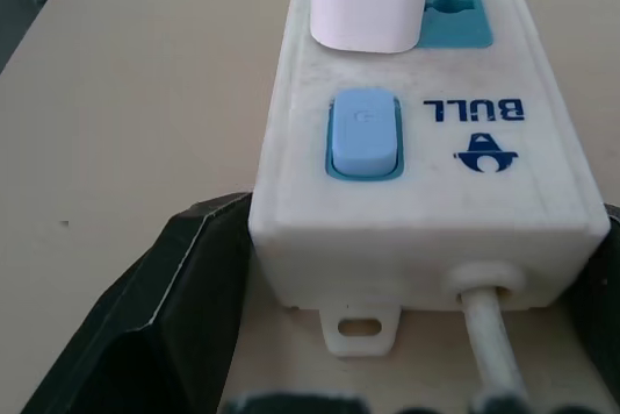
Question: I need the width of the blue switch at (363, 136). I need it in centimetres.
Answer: 1.2 cm

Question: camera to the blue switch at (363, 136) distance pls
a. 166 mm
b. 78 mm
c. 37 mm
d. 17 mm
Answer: b

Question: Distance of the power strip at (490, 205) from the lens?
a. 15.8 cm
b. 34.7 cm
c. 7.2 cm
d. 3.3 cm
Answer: c

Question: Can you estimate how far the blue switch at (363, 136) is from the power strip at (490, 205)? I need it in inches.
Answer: 0.9 in

